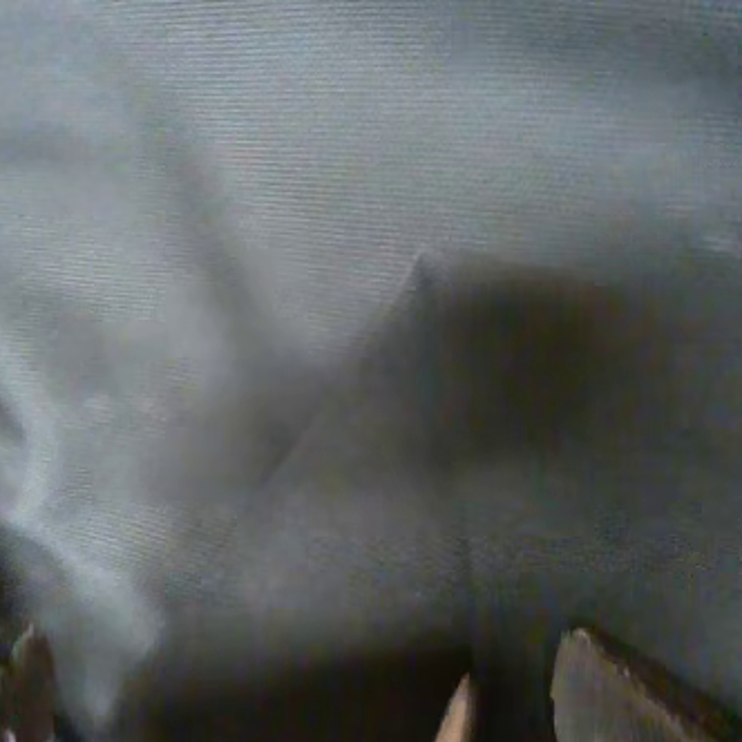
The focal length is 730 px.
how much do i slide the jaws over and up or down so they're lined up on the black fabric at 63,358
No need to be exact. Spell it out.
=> Four centimetres left / two centimetres up.
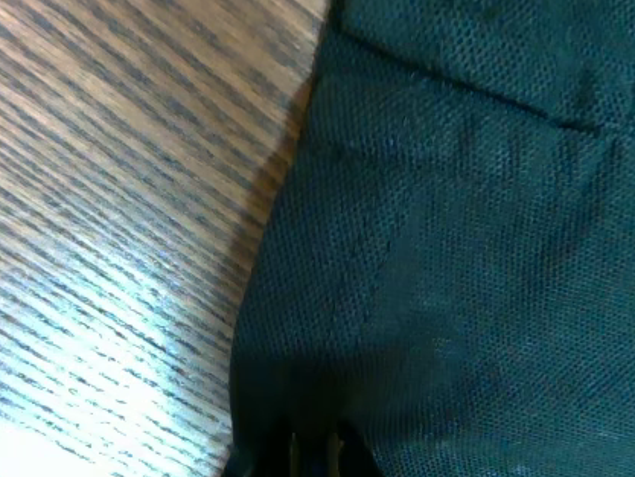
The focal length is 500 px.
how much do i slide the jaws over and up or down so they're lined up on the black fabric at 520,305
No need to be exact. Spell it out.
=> Four centimetres right / three centimetres up.
